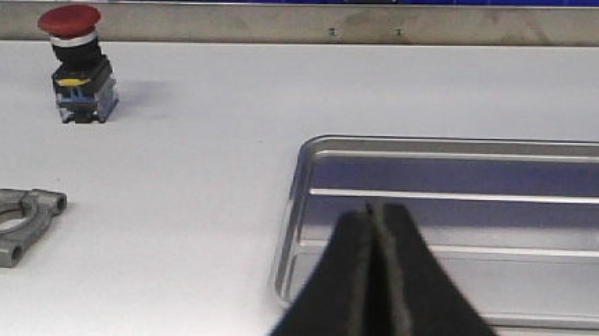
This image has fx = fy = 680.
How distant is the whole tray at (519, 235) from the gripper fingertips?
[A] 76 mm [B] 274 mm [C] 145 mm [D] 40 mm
[B] 274 mm

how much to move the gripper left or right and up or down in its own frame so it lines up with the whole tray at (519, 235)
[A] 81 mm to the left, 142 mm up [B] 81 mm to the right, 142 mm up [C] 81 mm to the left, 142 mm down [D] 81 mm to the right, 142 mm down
[D] 81 mm to the right, 142 mm down

